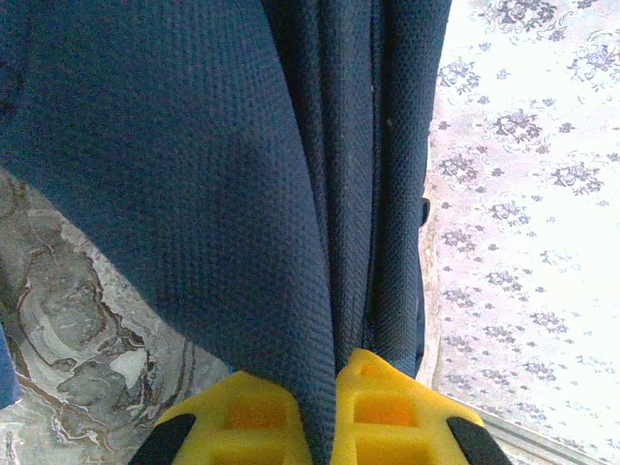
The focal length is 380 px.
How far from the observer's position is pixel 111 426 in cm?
19.8

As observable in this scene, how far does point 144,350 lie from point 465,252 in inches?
18.59

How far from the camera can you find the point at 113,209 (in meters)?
0.066

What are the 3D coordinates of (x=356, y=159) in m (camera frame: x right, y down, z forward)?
(0.009, -0.016, 0.081)

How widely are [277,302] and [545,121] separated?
0.442 meters

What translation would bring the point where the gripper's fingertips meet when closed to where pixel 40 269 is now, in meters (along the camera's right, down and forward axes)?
(-0.117, -0.020, 0.066)

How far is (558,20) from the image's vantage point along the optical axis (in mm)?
349

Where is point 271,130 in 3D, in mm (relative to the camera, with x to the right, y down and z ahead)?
(-7, -17, 64)

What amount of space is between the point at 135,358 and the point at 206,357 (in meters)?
0.051

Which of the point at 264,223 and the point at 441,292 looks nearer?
the point at 264,223

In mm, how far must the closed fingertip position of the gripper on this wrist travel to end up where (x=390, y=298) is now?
26

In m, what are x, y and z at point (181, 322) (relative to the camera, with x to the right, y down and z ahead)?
(-0.024, 0.016, 0.069)

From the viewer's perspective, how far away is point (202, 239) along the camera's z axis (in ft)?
0.213

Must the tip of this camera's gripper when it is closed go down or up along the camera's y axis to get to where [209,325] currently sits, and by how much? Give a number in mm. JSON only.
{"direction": "up", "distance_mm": 18}

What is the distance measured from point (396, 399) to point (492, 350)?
2.174ft

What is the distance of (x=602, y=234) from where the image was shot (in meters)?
0.436

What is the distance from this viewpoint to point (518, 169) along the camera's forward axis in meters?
0.447

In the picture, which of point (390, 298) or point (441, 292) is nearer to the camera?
point (390, 298)

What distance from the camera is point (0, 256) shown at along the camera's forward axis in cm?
14.7

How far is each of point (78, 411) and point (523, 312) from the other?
0.570 meters

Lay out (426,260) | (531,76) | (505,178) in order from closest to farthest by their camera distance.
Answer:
(531,76) → (505,178) → (426,260)

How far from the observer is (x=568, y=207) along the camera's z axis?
440 millimetres

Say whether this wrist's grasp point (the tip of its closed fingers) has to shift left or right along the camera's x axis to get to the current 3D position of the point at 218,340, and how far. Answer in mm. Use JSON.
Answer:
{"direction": "left", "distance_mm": 19}

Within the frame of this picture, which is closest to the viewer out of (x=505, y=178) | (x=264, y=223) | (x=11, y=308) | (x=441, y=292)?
(x=264, y=223)

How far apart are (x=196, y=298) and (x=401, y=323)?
5.3 centimetres

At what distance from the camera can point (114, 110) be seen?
6.2 centimetres

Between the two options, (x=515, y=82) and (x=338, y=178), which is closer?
(x=338, y=178)
